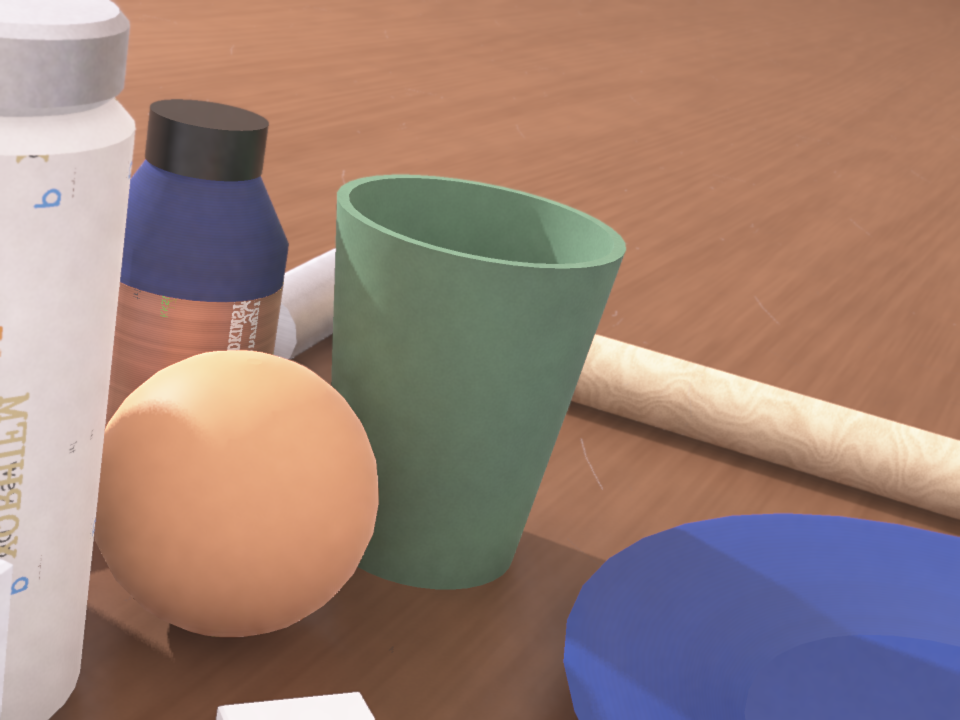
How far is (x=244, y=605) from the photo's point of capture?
0.305 meters

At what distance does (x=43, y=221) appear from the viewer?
0.774ft

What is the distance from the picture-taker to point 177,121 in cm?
35.1

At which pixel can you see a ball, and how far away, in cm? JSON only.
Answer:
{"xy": [235, 493], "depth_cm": 29.6}

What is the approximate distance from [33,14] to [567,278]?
142 millimetres

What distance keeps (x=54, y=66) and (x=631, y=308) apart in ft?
1.366

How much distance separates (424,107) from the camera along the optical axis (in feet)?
3.115

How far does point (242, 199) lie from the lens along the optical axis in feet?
1.184

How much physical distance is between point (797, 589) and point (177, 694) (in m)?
0.169

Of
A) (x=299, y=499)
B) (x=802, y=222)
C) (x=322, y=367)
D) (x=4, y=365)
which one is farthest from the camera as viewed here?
(x=802, y=222)

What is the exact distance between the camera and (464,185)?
0.391m

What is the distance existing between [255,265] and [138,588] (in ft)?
0.302

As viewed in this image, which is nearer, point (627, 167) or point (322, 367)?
point (322, 367)

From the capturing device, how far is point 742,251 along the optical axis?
0.751 meters

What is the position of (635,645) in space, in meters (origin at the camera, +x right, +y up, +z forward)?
(0.037, -0.067, 0.337)

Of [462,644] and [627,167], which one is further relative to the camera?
[627,167]

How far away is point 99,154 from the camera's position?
0.242 metres

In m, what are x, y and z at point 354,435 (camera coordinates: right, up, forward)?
(-0.028, -0.017, 0.319)
